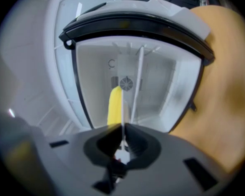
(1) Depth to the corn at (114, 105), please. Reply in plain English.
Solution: 14.4 centimetres or so.
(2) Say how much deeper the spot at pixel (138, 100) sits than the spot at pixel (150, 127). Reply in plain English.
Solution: Estimated 11.3 centimetres.
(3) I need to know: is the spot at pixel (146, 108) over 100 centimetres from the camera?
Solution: no
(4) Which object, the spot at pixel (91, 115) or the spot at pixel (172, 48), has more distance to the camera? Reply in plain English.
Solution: The spot at pixel (91, 115) is the more distant one.
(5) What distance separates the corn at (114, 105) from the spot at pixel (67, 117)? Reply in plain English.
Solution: I'd say 246.1 centimetres.
